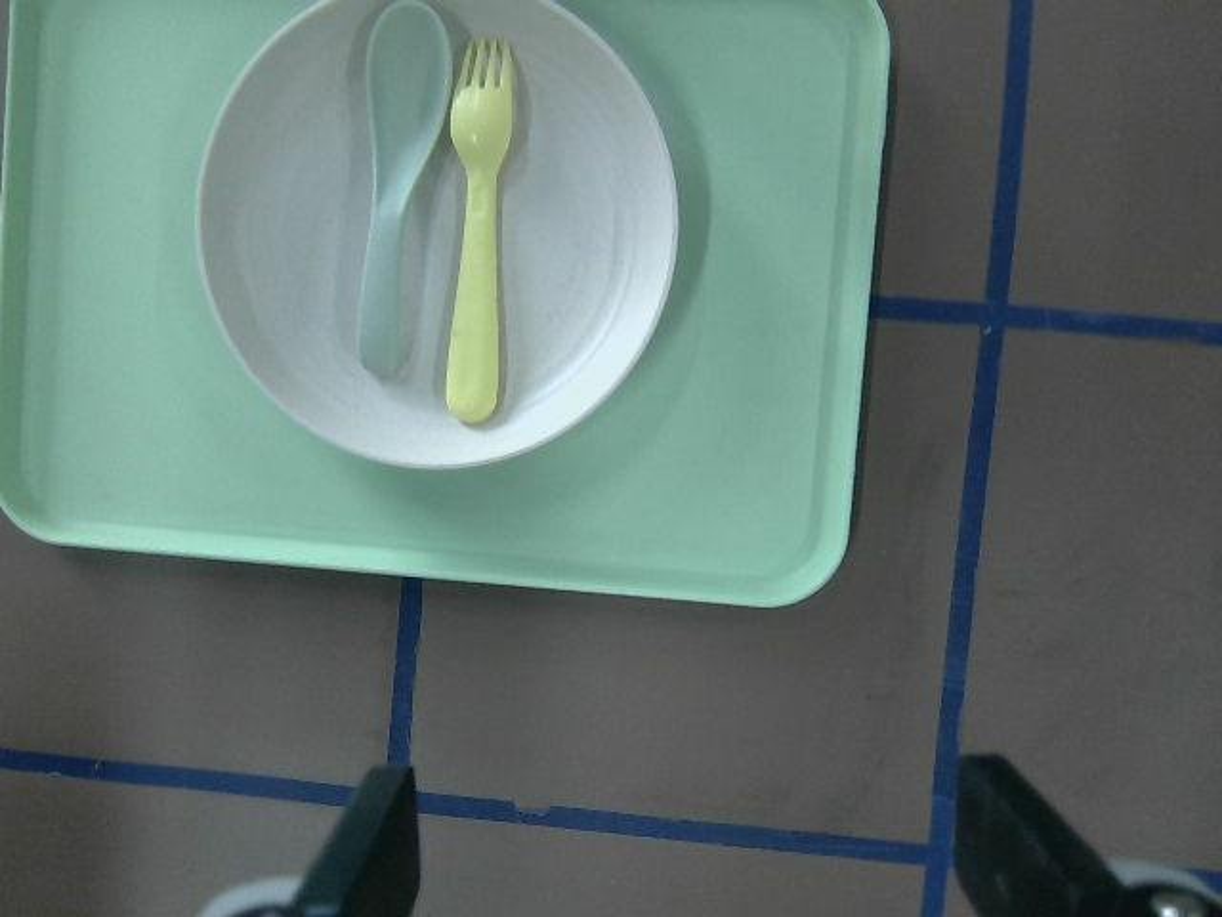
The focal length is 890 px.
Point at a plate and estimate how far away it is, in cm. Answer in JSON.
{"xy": [287, 180], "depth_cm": 38.0}
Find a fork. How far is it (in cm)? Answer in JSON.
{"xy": [482, 113], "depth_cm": 36.6}
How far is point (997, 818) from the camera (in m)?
0.129
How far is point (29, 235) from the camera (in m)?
0.392
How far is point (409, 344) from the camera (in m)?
0.386
